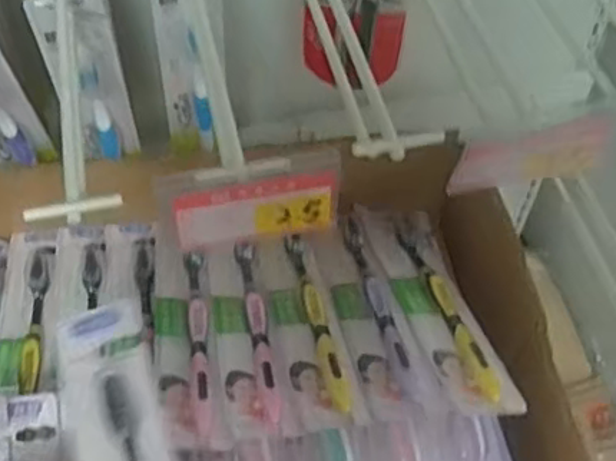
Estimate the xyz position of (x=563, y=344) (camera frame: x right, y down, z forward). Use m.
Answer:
(0.308, 0.137, 1.042)

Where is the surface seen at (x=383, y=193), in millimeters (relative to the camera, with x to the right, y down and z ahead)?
(60, -29, 687)

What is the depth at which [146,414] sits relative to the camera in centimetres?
40.1

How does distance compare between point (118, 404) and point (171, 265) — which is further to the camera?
point (171, 265)

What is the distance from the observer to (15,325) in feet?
1.875

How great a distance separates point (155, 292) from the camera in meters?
0.583

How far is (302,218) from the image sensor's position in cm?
37.8

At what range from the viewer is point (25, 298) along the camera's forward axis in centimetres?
58.4

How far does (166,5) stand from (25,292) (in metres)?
0.223

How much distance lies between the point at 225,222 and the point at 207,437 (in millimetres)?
146

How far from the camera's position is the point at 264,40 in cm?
69.3

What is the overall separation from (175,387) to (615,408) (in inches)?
27.10

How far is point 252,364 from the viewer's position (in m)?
0.511

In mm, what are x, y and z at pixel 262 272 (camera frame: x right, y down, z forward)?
(-31, 29, 587)

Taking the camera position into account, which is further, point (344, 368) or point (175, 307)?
point (175, 307)

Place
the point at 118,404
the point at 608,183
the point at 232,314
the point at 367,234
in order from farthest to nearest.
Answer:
the point at 608,183 → the point at 367,234 → the point at 232,314 → the point at 118,404

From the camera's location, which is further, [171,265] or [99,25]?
[171,265]

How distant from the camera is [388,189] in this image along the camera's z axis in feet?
2.249

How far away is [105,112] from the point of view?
1.815 feet

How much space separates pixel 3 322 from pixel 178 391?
161 mm

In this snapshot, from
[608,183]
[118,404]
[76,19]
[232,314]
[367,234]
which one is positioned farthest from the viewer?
[608,183]

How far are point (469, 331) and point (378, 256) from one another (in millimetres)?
95

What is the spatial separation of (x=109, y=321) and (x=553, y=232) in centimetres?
81.1
